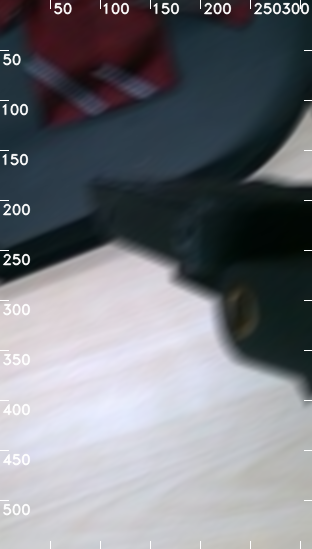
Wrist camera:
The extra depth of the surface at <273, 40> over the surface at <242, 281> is 18.3 centimeters.
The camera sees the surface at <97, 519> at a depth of 32.8 centimeters.
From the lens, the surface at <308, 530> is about 31.4 centimeters away.
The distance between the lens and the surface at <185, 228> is 7.6 centimeters.
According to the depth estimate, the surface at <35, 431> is 32.1 centimeters from the camera.
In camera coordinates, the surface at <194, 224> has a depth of 7.3 centimeters.
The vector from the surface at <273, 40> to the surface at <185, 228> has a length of 20.9 centimeters.
